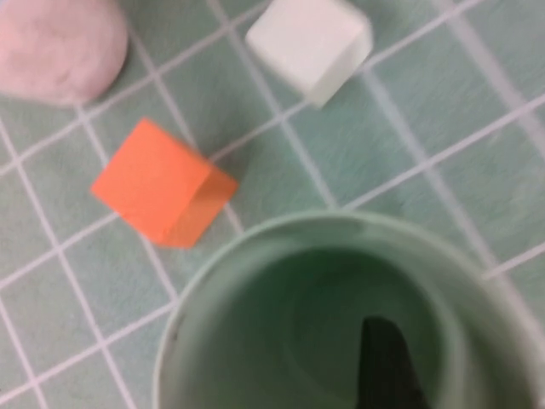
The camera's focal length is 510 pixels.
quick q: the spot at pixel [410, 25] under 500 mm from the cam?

yes

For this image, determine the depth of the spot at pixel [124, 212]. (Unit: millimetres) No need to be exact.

around 203 mm

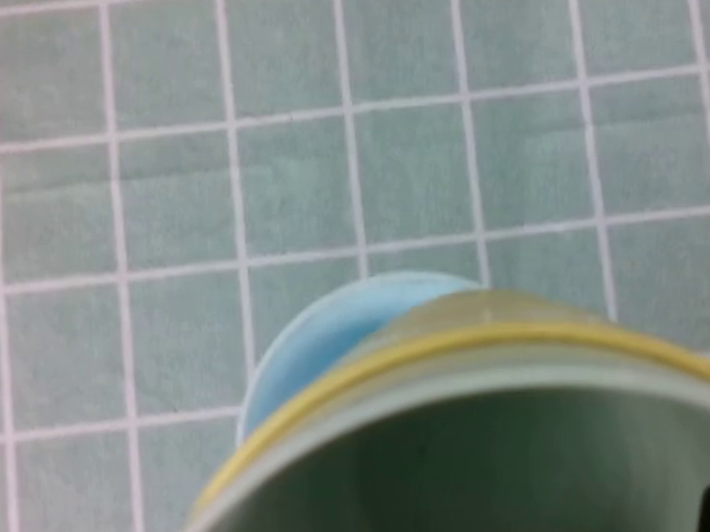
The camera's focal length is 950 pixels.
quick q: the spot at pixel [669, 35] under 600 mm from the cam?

yes

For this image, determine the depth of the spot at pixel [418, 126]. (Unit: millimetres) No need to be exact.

around 327 mm

